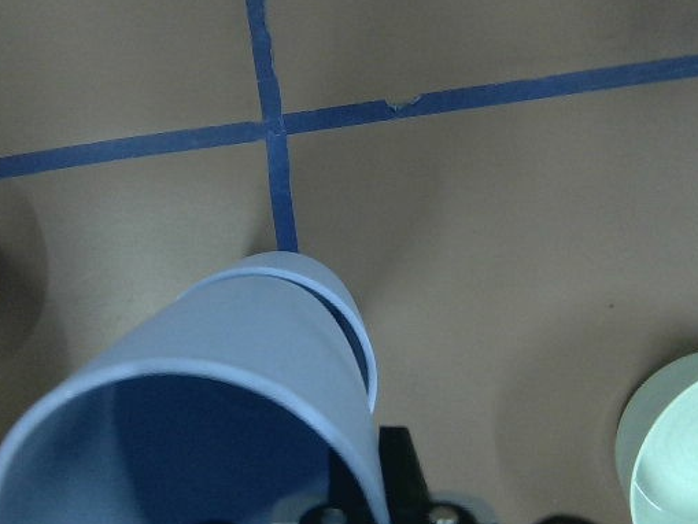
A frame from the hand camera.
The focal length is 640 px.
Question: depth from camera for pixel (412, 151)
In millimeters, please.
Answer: 302 millimeters

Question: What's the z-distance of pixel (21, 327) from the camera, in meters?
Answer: 0.312 meters

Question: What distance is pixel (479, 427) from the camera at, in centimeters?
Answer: 32.7 centimeters

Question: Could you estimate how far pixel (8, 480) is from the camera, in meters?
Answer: 0.148 meters

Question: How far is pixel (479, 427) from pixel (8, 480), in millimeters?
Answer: 233 millimeters

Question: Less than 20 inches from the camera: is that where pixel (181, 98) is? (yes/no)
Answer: Yes

